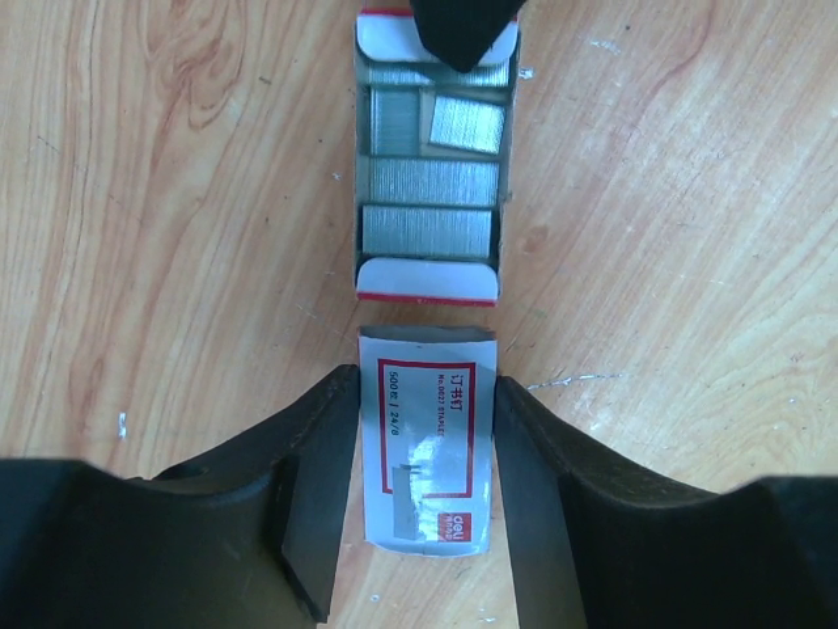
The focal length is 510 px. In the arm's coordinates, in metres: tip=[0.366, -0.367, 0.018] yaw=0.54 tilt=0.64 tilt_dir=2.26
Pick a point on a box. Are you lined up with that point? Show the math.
Box: pixel (426, 376)
Spot straight below the gripper: (424, 382)
Error right in the image ≈ 0.003 m
Error up in the image ≈ 0.007 m
Image right, in the arm's axes = (cos(yaw), sin(yaw)) = (cos(0.54), sin(0.54)) = (0.858, 0.514)
Image up, in the arm's axes = (-sin(yaw), cos(yaw)) = (-0.514, 0.858)
Move = error right × image right + error up × image up = 0.003 × (0.858, 0.514) + 0.007 × (-0.514, 0.858) = (-0.001, 0.008) m
New position = tip + move = (0.366, -0.367) + (-0.001, 0.008) = (0.365, -0.359) m
Length of the move = √((-0.001)² + 0.008²) = 0.008 m
Lined up (within 0.02 m)? 0.008 < 0.02, so yes
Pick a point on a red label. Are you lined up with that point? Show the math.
Red label: pixel (455, 524)
Spot straight below the gripper: (424, 382)
Error right in the image ≈ 0.011 m
Error up in the image ≈ -0.039 m
Image right, in the arm's axes = (cos(yaw), sin(yaw)) = (cos(0.54), sin(0.54)) = (0.858, 0.514)
Image up, in the arm's axes = (-sin(yaw), cos(yaw)) = (-0.514, 0.858)
Move = error right × image right + error up × image up = 0.011 × (0.858, 0.514) + (-0.039) × (-0.514, 0.858) = (0.029, -0.028) m
New position = tip + move = (0.366, -0.367) + (0.029, -0.028) = (0.395, -0.395) m
Length of the move = √(0.029² + (-0.028)²) = 0.040 m
Lined up (within 0.02 m)? 0.040 ≥ 0.02, so no
